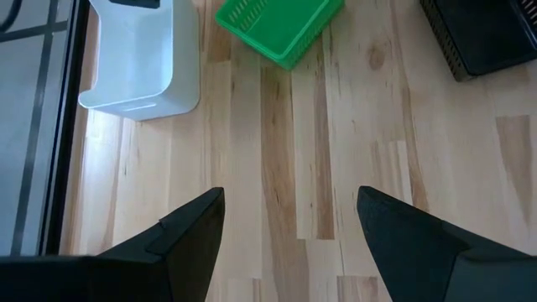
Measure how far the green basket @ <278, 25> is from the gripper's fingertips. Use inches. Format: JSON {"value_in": 13.4}
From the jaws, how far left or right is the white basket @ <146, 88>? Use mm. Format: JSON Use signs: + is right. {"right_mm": -206}
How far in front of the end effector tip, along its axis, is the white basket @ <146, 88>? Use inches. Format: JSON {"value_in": 13.2}
